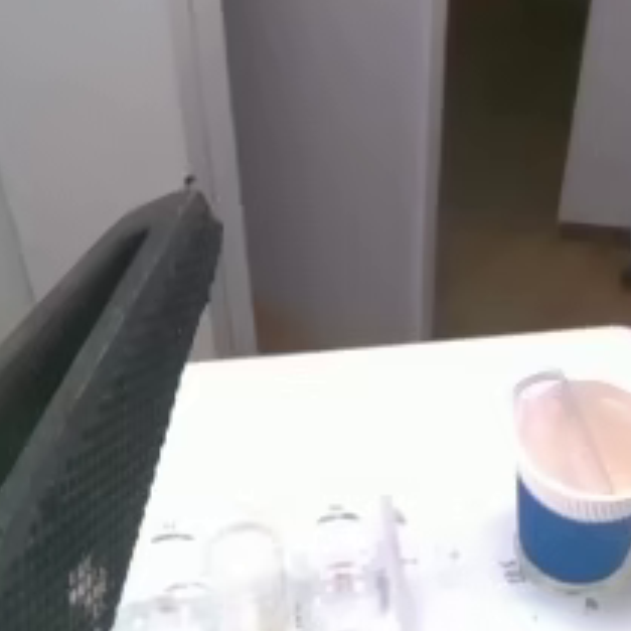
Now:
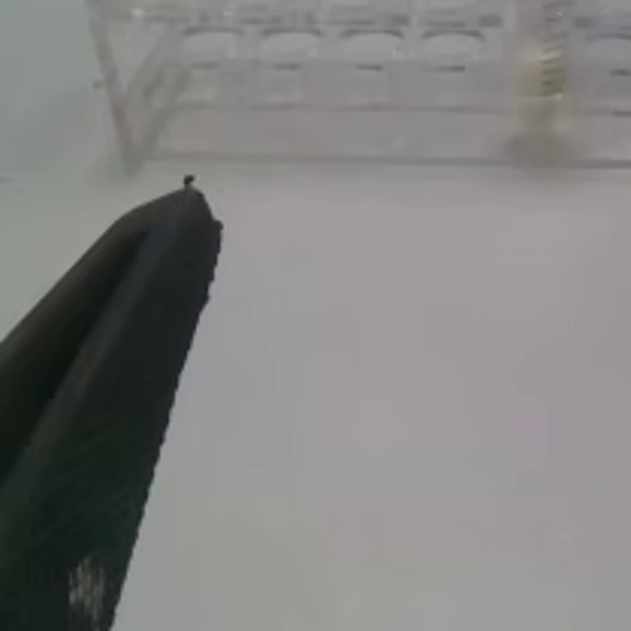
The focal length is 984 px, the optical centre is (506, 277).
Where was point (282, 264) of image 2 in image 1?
out of view
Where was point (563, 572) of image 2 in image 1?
out of view
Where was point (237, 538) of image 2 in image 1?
out of view
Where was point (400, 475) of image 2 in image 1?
out of view
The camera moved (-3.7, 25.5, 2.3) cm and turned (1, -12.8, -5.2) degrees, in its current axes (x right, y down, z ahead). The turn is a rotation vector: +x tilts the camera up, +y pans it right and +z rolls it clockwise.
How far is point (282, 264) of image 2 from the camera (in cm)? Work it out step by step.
Same point in image 1: out of view, so can't triangulate
Depth by eye ~ 36.8 cm
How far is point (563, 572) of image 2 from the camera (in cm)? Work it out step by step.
Same point in image 1: out of view, so can't triangulate
Depth by eye ~ 26.8 cm
